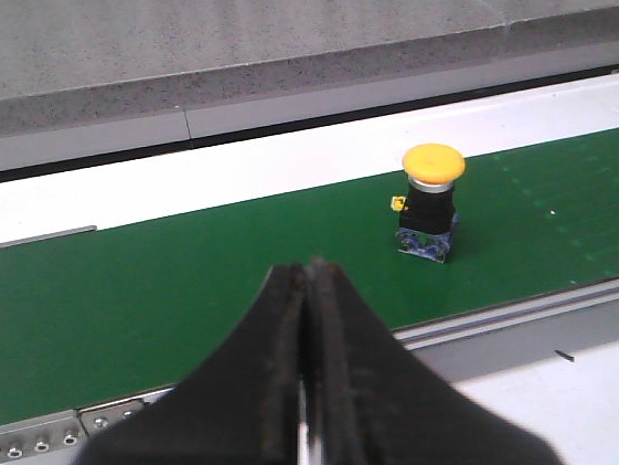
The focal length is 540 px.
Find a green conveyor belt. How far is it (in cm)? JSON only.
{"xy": [86, 318], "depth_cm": 34.7}
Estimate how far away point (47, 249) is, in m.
0.400
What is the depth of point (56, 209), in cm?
54.5
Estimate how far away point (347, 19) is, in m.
0.655
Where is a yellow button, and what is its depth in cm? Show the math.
Pixel: (434, 164)
Edges: (403, 164), (463, 164)
Apparent size = 463 - 403 = 60 px
True size: about 3.5 cm
Depth = focal length * true size / apparent size = 540 * 3.5 / 60 = 31.5 cm
